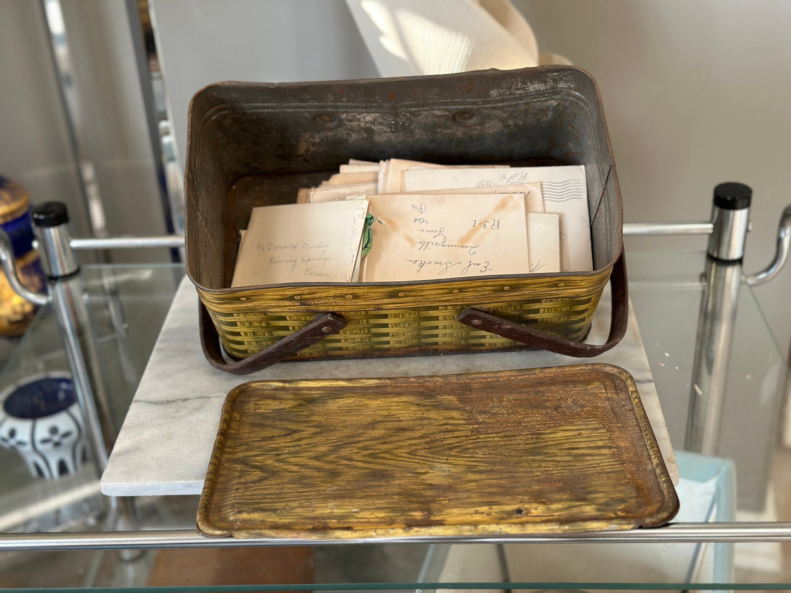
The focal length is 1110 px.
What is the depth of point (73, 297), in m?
1.078
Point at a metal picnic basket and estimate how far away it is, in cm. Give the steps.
Location: (377, 129)
Endpoints: (188, 220), (618, 202)
Apparent size = √((618 − 188)² + (220 − 202)²) = 430 px
Actual size ≈ 35.3 cm
Depth = focal length × actual size / apparent size = 1110 × 35.3 / 430 = 91.1 cm
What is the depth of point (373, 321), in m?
0.834
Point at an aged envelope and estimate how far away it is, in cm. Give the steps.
Location: (553, 195)
Endpoints: (407, 170), (589, 222)
Apparent size = √((589 − 407)² + (222 − 170)²) = 189 px
Actual size ≈ 15.6 cm
Depth = focal length × actual size / apparent size = 1110 × 15.6 / 189 = 91.6 cm
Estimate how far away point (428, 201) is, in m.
0.905
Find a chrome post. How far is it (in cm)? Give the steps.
Location: (81, 347)
Endpoints: (46, 205), (132, 559)
Apparent size = √((132 − 46)² + (559 − 205)²) = 364 px
Actual size ≈ 34.4 cm
Depth = focal length × actual size / apparent size = 1110 × 34.4 / 364 = 104.9 cm
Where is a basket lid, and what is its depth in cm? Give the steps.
Location: (435, 459)
Endpoints: (209, 466), (657, 451)
Apparent size = √((657 − 209)² + (466 − 451)²) = 448 px
Actual size ≈ 31.2 cm
Depth = focal length × actual size / apparent size = 1110 × 31.2 / 448 = 77.3 cm
